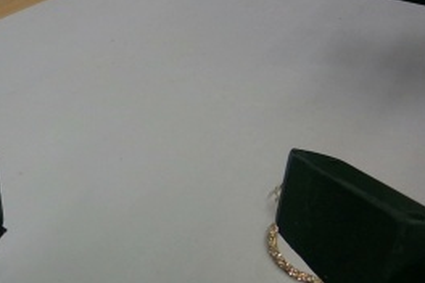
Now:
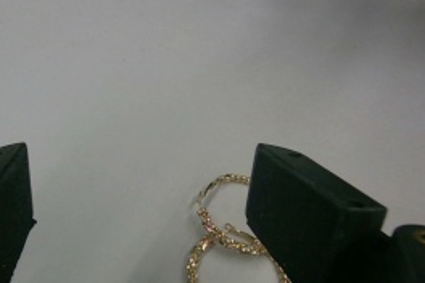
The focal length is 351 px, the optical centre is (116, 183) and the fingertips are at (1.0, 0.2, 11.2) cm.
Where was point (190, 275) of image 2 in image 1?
[271, 241]
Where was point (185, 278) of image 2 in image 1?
[267, 243]
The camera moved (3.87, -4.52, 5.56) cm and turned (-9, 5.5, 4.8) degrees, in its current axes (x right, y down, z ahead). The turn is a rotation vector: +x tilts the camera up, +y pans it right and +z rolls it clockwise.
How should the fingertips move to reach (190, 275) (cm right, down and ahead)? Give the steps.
Same point in image 1: (271, 241)
Lens distortion: small
Without the rotation = (271, 241) rotated by (9, -5.5, -4.8) degrees = (233, 173)
Shift in y = 173 − 275 = -102 px
Pixels from centre = 173 − 183 = -10 px
Depth = (focal length × move down − pixels from centre × move ahead) ÷ shift = (351 × (-4.52) − (-10) × 5.56) ÷ (-102) = (-1586.52 − (-55.6)) ÷ (-102) = -1530.92 ÷ (-102) = 15.0 cm
Right of the camera = (x − centre x) × depth ÷ focal length = (190 − 116) × 15.0 ÷ 351 = 3.2 cm
Down from the camera = (y − centre y) × depth ÷ focal length = (275 − 183) × 15.0 ÷ 351 = 3.9 cm
Offset = (right, down, depth) − fingertips = (3.2, 3.9, 15.0) − (1.0, 0.2, 11.2) = (2.2, 3.7, 3.8) cm
Between the fingers? no
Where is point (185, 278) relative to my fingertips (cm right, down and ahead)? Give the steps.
Same point in image 1: (267, 243)
Lens distortion: small
Without the rotation = (267, 243) rotated by (9, -5.5, -4.8) degrees = (229, 175)
Shift in y = 175 − 278 = -103 px
Pixels from centre = 175 − 183 = -8 px
Depth = (focal length × move down − pixels from centre × move ahead) ÷ shift = (351 × (-4.52) − (-8) × 5.56) ÷ (-103) = (-1586.52 − (-44.48)) ÷ (-103) = -1542.04 ÷ (-103) = 15.0 cm
Right of the camera = (x − centre x) × depth ÷ focal length = (185 − 116) × 15.0 ÷ 351 = 2.9 cm
Down from the camera = (y − centre y) × depth ÷ focal length = (278 − 183) × 15.0 ÷ 351 = 4.1 cm
Offset = (right, down, depth) − fingertips = (2.9, 4.1, 15.0) − (1.0, 0.2, 11.2) = (1.9, 3.9, 3.8) cm
Between the fingers? no
